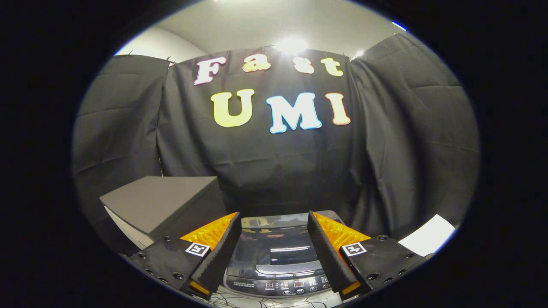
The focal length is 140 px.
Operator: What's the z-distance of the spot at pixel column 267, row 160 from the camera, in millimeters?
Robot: 939 millimeters.
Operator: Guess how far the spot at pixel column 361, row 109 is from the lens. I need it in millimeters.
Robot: 882 millimeters.
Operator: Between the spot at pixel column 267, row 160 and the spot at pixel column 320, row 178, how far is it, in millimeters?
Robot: 403 millimeters.
